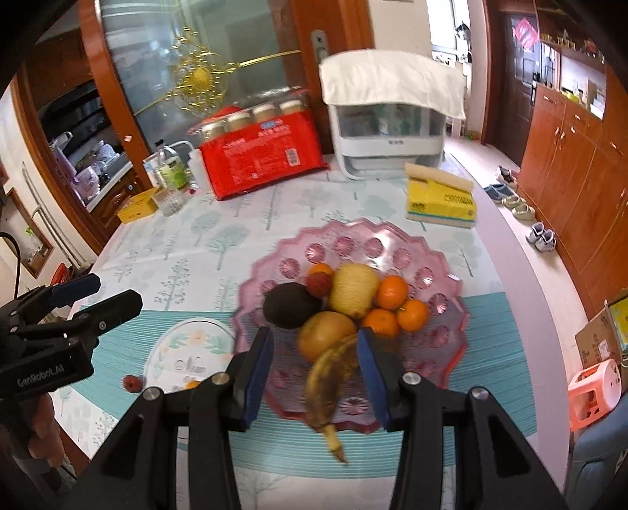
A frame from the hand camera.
How wide is the dark avocado from the gripper's point of view? 6.0 cm
Figure out whether the pale pear-like fruit or the spotted banana is nearer the camera. The spotted banana, it seems.
What's the camera's distance to the yellow apple? 24.0 cm, roughly.
